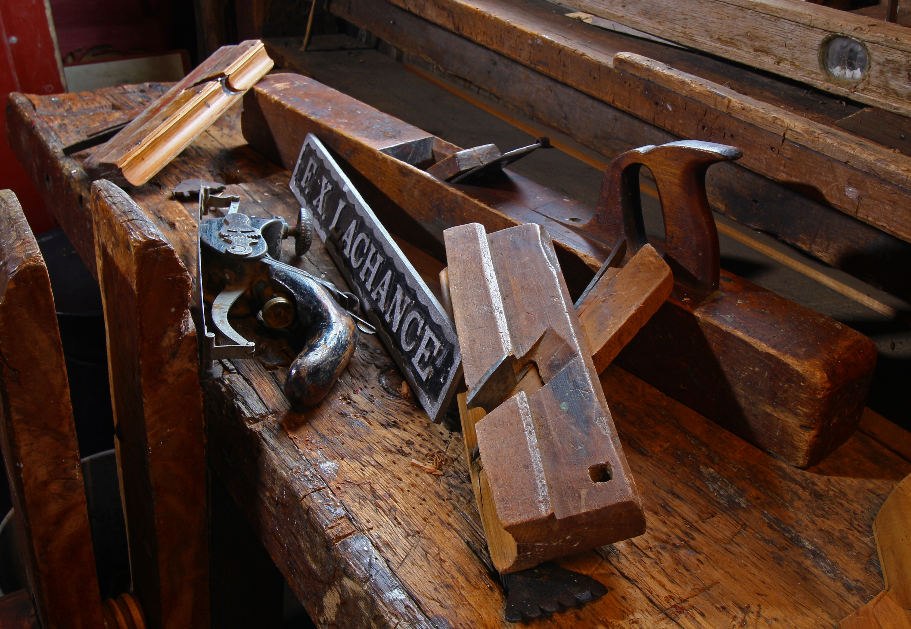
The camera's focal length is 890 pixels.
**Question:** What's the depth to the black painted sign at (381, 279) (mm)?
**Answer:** Approximately 633 millimetres.

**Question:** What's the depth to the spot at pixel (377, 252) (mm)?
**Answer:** Approximately 645 millimetres.

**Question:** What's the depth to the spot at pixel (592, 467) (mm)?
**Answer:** Approximately 455 millimetres.

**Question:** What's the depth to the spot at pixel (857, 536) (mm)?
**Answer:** Approximately 514 millimetres.

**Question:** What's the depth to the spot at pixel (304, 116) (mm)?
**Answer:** Approximately 801 millimetres.

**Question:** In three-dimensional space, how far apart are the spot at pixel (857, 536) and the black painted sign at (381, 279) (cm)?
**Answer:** Approximately 34.4 centimetres.

